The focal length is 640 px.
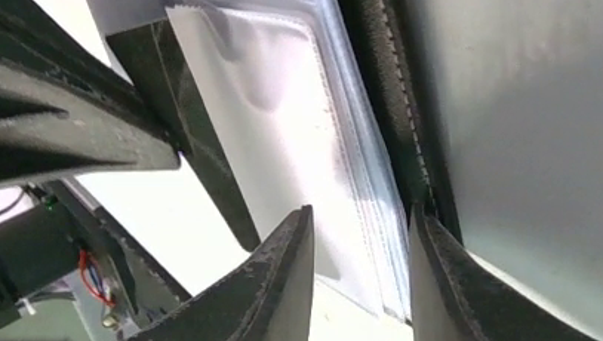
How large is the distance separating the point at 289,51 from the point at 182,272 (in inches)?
9.64

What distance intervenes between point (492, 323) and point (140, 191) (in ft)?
1.00

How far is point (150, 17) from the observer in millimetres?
198

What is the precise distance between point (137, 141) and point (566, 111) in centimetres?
13.6

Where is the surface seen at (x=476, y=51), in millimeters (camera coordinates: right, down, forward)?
(33, -22, 115)

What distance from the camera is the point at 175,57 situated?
0.632ft

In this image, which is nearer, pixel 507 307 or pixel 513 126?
pixel 507 307

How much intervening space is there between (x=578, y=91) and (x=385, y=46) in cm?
4.0

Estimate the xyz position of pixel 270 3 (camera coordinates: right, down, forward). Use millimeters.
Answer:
(-7, -38, 144)

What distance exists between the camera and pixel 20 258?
51.0cm

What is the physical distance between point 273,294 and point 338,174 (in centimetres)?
6.5

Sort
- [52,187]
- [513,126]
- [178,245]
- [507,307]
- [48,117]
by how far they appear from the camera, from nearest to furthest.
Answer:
[507,307], [513,126], [48,117], [178,245], [52,187]

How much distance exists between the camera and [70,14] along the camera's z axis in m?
0.32

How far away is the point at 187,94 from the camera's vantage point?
0.643 ft

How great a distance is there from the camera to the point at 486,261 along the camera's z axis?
0.14 m

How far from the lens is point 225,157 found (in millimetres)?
206

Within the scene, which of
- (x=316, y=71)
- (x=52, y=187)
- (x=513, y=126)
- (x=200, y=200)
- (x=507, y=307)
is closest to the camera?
(x=507, y=307)

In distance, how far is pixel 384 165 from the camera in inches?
5.53

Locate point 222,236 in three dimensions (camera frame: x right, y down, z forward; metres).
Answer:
(-0.033, 0.029, 0.285)

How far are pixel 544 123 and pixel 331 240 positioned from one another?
0.08 meters

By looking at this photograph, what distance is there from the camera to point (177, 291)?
40.4 cm

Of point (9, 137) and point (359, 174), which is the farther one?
point (9, 137)

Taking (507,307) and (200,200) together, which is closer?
(507,307)
